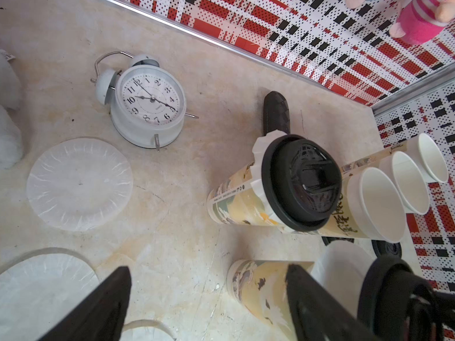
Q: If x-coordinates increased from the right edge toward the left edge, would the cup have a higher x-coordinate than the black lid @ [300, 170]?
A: no
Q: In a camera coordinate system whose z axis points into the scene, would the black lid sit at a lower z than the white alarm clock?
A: yes
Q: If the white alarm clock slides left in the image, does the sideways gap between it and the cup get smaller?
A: no
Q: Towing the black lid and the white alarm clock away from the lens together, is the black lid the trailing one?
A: yes
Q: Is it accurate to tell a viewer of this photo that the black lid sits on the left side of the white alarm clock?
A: no
